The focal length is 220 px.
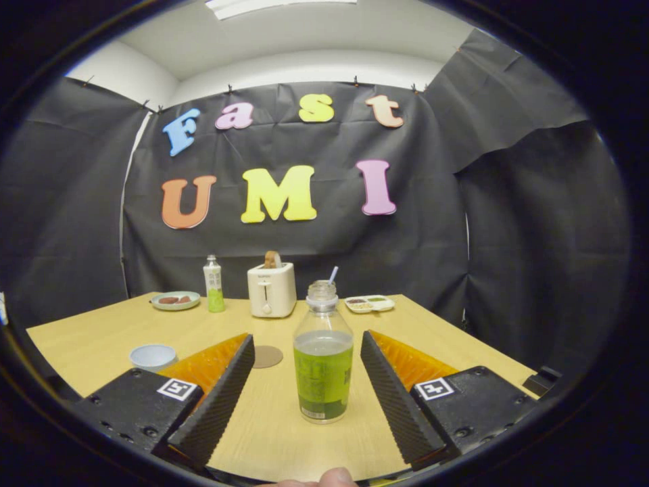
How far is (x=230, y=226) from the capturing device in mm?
915

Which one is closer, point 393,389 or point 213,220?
point 393,389

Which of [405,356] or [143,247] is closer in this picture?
[405,356]

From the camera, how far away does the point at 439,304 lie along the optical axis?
33.93 inches

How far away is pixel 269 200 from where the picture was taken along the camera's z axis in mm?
941

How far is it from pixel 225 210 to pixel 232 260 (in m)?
0.268

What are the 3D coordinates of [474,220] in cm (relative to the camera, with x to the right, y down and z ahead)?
(65.2, -11.5, 77.4)

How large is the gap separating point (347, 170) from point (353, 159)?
0.258 feet

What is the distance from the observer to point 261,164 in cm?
95.1

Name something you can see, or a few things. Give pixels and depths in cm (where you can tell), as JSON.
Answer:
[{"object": "ceiling panel", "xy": [278, 5]}, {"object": "coaster", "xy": [268, 356], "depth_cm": 36.9}, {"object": "cup", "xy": [153, 356], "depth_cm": 19.2}, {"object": "table", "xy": [95, 345]}, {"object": "bottle", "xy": [323, 352], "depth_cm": 16.3}]

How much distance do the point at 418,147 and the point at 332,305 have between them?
3.503ft

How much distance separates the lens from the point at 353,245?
93.9cm

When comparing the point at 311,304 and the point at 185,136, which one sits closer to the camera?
the point at 311,304

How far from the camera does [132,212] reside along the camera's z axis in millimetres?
833

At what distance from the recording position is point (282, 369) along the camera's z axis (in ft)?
1.064

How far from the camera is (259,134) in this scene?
0.951m

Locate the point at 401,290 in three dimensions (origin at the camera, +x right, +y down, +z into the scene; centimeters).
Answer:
(34.9, 24.0, 92.2)

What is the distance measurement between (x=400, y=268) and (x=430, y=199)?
0.392 metres
